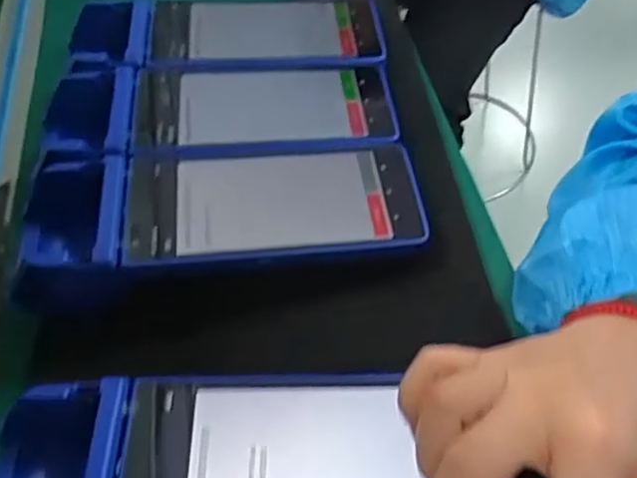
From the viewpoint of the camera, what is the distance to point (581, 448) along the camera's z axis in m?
0.230

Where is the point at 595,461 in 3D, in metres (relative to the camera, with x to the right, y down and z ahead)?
(0.096, 0.077, 0.228)

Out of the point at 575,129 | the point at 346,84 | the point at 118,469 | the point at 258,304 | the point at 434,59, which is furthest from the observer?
the point at 575,129

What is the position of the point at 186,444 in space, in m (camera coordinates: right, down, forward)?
(-0.055, 0.086, 0.287)

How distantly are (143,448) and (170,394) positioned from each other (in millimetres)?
25

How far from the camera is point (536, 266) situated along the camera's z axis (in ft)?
1.042

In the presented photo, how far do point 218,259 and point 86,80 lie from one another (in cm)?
17.1

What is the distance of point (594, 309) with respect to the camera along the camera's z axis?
0.288 metres

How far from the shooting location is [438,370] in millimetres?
255

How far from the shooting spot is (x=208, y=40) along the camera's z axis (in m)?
0.509

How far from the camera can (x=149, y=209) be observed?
1.311ft

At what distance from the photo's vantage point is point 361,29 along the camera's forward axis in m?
0.484

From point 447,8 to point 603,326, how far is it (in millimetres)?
719

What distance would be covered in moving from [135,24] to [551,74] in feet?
5.950

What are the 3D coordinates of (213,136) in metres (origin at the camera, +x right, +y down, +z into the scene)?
(-0.073, -0.072, 0.476)

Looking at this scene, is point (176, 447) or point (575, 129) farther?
point (575, 129)

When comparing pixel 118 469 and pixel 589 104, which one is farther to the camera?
pixel 589 104

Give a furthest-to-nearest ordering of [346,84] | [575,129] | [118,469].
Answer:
[575,129] > [346,84] > [118,469]

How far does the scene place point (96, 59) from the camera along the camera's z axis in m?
0.440

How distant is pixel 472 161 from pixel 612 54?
3.008 feet

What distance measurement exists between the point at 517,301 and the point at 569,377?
0.086 m

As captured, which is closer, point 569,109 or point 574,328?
point 574,328

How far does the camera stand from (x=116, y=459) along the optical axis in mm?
282
